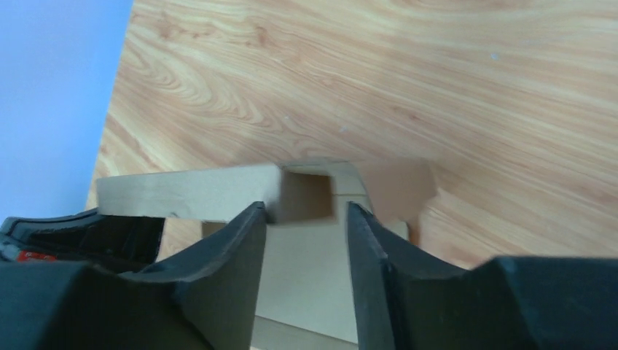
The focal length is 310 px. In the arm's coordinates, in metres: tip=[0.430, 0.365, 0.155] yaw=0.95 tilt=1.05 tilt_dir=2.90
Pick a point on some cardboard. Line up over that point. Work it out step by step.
Cardboard: pixel (305, 189)
Spot straight below the gripper: (296, 210)
Error right in the picture ≈ 0.000 m
Error up in the picture ≈ 0.010 m
Picture right, in the arm's axes = (cos(yaw), sin(yaw)) = (cos(0.95), sin(0.95)) = (0.582, 0.813)
Picture up, in the arm's axes = (-sin(yaw), cos(yaw)) = (-0.813, 0.582)
Move = error right × picture right + error up × picture up = 0.000 × (0.582, 0.813) + 0.010 × (-0.813, 0.582) = (-0.008, 0.006) m
Target = tip + move = (0.430, 0.365) + (-0.008, 0.006) = (0.422, 0.371) m
Distance to move = √((-0.008)² + 0.006²) = 0.010 m
Already lined up (within 0.02 m)? 0.010 < 0.02, so yes
